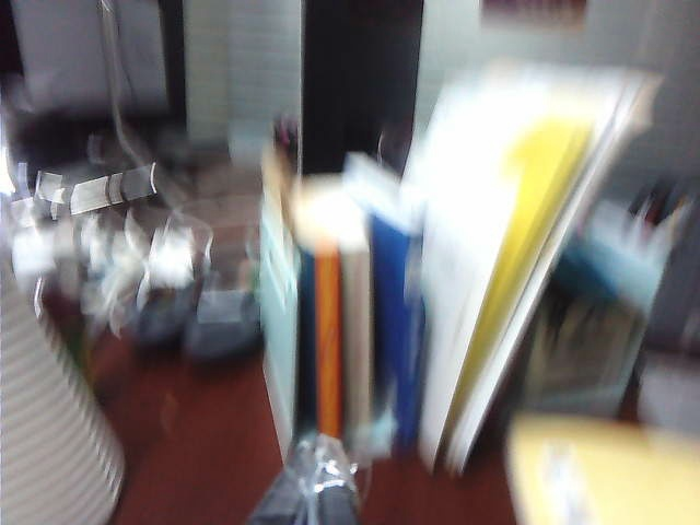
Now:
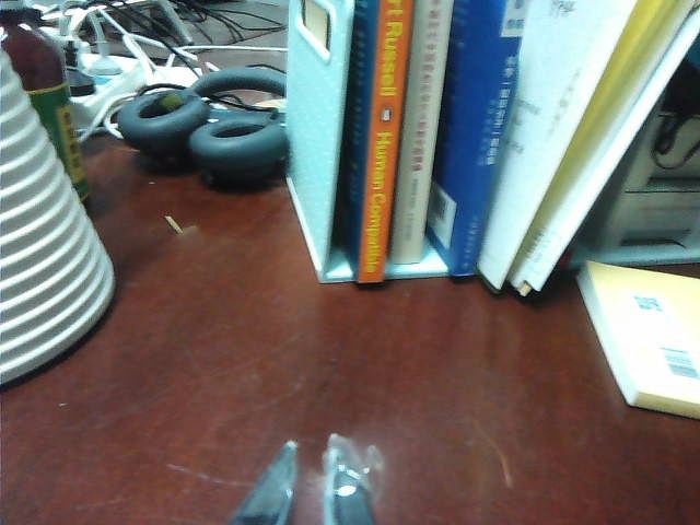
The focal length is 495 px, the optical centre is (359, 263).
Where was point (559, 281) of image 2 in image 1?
[488, 438]
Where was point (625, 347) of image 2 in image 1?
[531, 505]
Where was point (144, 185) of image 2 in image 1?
[146, 368]
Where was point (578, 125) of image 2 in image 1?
[470, 337]
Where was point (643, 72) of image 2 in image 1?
[510, 300]
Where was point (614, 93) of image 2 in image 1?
[493, 313]
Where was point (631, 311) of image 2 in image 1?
[540, 467]
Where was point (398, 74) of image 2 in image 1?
[336, 311]
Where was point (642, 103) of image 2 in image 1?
[513, 320]
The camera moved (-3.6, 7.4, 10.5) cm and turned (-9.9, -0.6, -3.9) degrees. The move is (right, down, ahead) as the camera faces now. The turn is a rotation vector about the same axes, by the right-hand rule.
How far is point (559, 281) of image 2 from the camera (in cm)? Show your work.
In image 1: (488, 438)
Lens distortion: small
Without the rotation = (488, 438) rotated by (9.9, 0.6, 3.9) degrees = (479, 355)
Parallax in x = 479 - 559 = -80 px
Pixels from centre = 479 - 359 = 120 px
Depth = (focal length * move right - pixels from centre * move ahead) / parallax = (495 * (-3.6) - 120 * 10.5) / (-80) = (-1782 - 1260) / (-80) = -3042 / (-80) = 38.0 cm
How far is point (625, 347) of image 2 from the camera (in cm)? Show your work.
In image 1: (531, 505)
Lens distortion: small
Without the rotation = (531, 505) rotated by (9.9, 0.6, 3.9) degrees = (512, 417)
Parallax in x = 512 - 625 = -113 px
Pixels from centre = 512 - 359 = 153 px
Depth = (focal length * move right - pixels from centre * move ahead) / parallax = (495 * (-3.6) - 153 * 10.5) / (-113) = (-1782 - 1606.5) / (-113) = -3388.5 / (-113) = 30.0 cm
